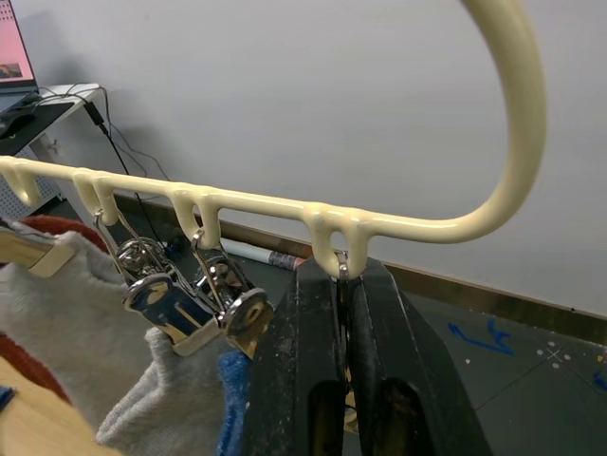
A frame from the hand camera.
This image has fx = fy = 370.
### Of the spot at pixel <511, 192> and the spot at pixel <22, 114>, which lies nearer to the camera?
spot at pixel <511, 192>

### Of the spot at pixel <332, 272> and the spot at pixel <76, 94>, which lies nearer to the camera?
spot at pixel <332, 272>

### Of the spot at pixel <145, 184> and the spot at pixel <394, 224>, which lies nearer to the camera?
spot at pixel <394, 224>

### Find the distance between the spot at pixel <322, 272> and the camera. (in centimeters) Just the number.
8.4

